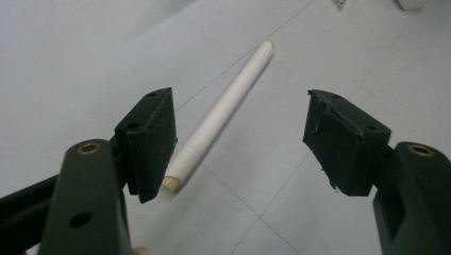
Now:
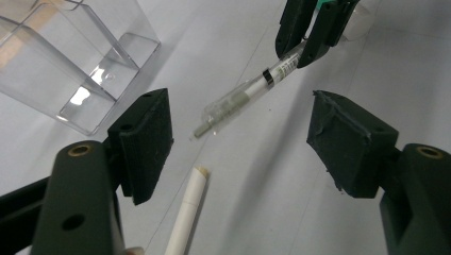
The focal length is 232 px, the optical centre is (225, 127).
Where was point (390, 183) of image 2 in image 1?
on the gripper
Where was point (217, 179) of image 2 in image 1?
[278, 60]
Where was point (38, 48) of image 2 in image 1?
out of view
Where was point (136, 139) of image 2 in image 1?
on the gripper
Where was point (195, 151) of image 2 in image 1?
[262, 36]
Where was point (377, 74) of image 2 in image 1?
[419, 38]
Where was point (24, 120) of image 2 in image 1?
out of view
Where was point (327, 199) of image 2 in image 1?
[366, 100]
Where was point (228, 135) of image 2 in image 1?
[293, 35]
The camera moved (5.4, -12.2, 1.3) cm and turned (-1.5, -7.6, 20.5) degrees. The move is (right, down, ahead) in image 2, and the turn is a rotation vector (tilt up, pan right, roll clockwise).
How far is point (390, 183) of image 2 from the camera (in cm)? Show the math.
Same point in image 1: it moves with the camera, so can't triangulate
Estimated depth ≈ 7.2 cm
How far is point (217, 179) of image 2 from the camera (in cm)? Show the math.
Same point in image 1: (278, 60)
Lens distortion: small
Without the rotation = (278, 60) rotated by (1.5, 7.6, -20.5) degrees = (282, 31)
Shift in y = 31 - 179 = -148 px
Pixels from centre = 31 - 127 = -96 px
Depth = (focal length · move down - pixels from centre · move ahead) / shift = (232 · (-12.2) - (-96) · 1.3) / (-148) = (-2830.4 - (-124.8)) / (-148) = -2705.6 / (-148) = 18.3 cm
